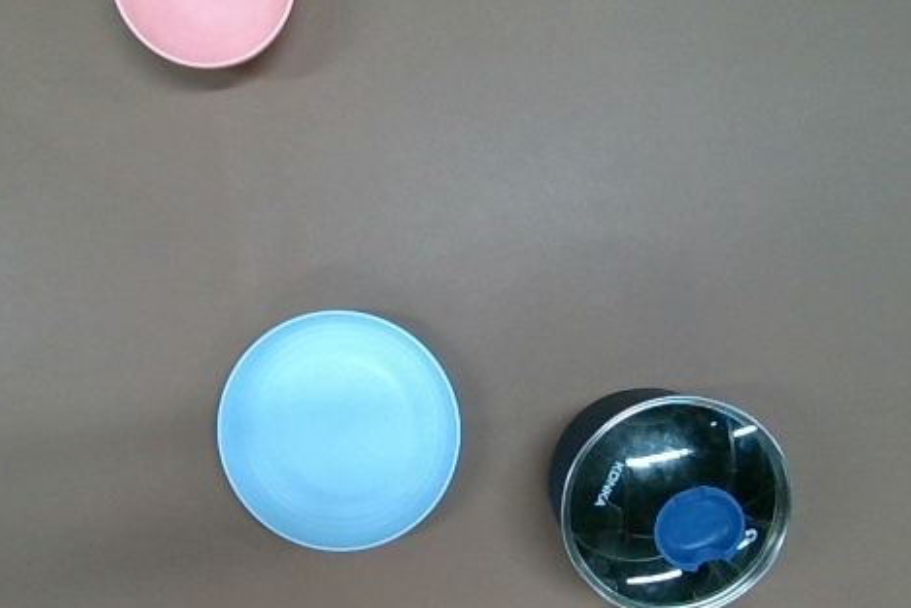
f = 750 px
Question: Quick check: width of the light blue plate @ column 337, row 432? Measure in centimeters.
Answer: roughly 20.1cm

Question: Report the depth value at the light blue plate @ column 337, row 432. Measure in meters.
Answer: roughly 0.640m

